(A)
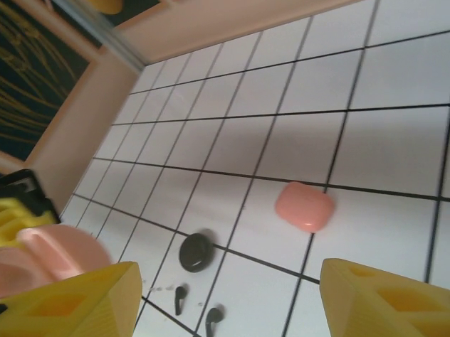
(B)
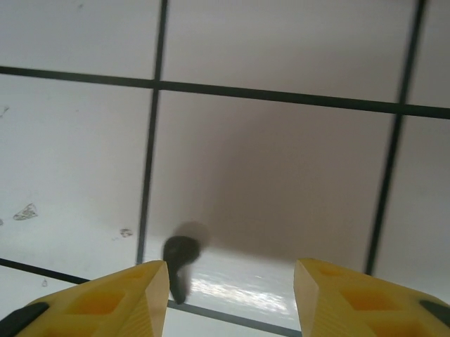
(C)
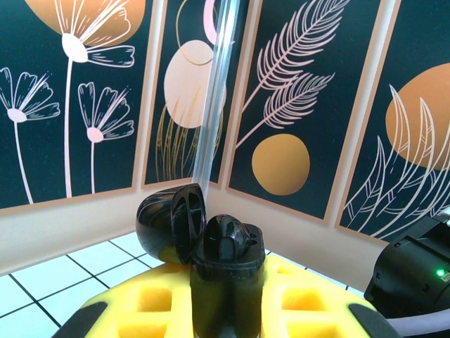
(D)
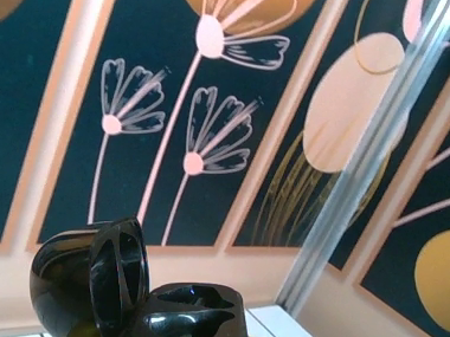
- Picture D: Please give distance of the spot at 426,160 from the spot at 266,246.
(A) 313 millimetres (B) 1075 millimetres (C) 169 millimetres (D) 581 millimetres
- A
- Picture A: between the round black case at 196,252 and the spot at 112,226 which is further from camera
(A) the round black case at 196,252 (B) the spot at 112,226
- B
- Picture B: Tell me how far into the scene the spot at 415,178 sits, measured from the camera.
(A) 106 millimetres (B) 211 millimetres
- A
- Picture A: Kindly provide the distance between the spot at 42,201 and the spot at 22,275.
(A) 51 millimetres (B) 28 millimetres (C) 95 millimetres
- C
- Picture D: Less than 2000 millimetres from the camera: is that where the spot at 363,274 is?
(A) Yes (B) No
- A
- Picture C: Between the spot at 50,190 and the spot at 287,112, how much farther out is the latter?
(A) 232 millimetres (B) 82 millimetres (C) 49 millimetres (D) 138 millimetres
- A
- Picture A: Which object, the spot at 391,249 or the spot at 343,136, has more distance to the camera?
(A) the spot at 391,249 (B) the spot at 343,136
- B
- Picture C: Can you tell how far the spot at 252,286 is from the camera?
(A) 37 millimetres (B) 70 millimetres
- B
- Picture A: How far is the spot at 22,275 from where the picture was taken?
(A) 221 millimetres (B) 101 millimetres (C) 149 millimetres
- B
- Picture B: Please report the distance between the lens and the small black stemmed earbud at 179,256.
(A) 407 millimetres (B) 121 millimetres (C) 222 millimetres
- B
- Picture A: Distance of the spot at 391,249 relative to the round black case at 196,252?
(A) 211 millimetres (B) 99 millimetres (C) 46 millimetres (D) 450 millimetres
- A
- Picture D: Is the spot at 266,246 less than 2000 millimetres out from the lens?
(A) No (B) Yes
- B
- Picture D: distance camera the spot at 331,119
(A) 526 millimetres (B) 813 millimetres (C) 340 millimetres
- B
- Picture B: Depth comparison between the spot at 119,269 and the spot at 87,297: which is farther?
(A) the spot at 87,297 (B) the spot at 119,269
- B
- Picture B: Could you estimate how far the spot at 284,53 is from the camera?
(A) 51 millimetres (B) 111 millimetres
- B
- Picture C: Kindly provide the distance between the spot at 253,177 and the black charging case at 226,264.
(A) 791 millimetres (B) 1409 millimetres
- A
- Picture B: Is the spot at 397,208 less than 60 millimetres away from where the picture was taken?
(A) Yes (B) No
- B
